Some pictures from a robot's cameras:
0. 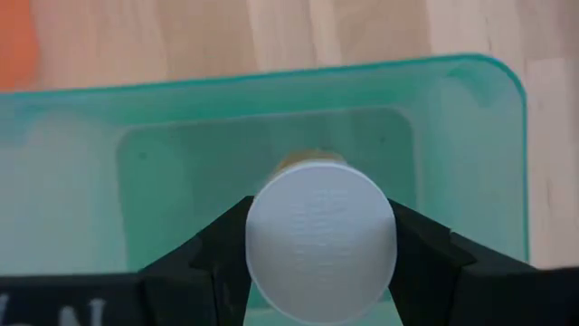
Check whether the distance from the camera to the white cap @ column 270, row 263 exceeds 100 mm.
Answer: No.
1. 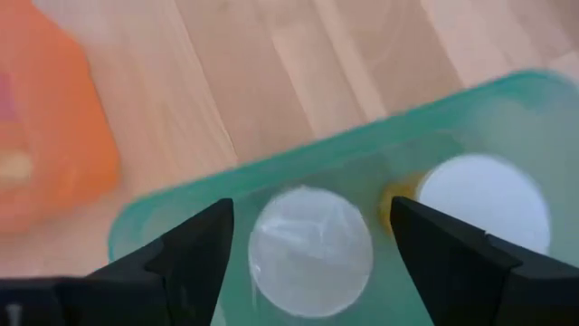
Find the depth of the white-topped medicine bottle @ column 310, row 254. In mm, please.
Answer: 101
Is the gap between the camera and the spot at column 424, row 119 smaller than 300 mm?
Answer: Yes.
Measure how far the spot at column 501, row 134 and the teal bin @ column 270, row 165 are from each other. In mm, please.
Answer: 135
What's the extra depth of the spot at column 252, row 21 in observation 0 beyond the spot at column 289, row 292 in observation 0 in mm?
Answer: 73
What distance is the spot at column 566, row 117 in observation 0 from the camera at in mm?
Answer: 156
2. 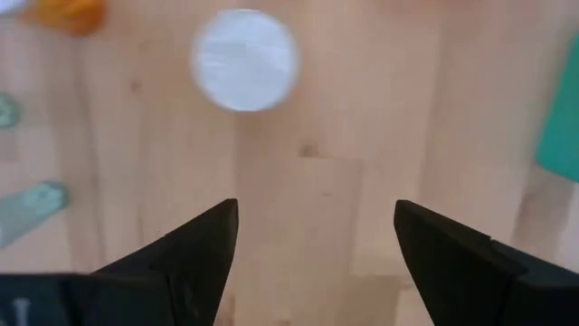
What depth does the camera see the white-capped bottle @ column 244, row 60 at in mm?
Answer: 126
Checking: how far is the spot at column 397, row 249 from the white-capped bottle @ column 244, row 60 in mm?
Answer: 195
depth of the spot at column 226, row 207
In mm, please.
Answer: 96
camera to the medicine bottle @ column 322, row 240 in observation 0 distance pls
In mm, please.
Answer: 82
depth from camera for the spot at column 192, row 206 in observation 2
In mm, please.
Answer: 210
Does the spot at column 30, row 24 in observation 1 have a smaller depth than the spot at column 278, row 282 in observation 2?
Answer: Yes.
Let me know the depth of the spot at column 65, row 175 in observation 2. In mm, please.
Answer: 194
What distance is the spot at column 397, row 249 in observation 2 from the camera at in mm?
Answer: 240
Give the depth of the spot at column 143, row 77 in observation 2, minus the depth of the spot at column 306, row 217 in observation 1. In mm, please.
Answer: 82
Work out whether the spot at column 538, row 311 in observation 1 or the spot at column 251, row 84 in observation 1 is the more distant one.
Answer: spot at column 251, row 84 in observation 1
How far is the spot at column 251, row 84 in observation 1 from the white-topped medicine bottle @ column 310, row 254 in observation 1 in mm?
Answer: 115
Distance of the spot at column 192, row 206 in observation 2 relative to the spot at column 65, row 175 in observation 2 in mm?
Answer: 85
